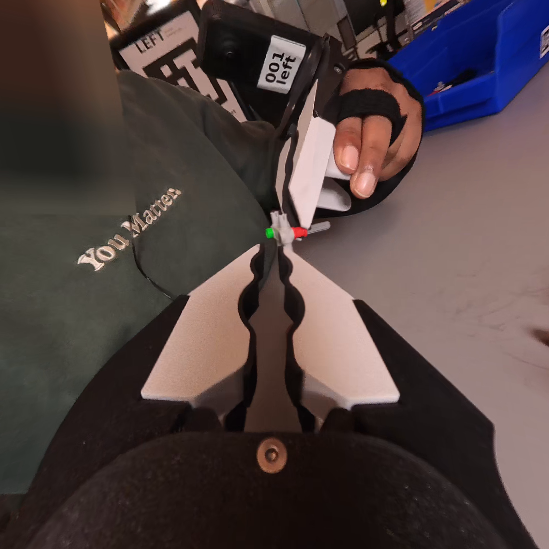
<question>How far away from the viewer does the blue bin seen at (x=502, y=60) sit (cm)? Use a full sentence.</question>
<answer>The z-distance from the camera to the blue bin seen at (x=502, y=60) is 29.3 cm.</answer>
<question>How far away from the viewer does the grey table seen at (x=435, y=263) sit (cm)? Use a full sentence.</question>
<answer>The z-distance from the camera to the grey table seen at (x=435, y=263) is 21.3 cm.</answer>
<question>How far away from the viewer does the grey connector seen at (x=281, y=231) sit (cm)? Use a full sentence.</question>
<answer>The z-distance from the camera to the grey connector seen at (x=281, y=231) is 14.8 cm.</answer>
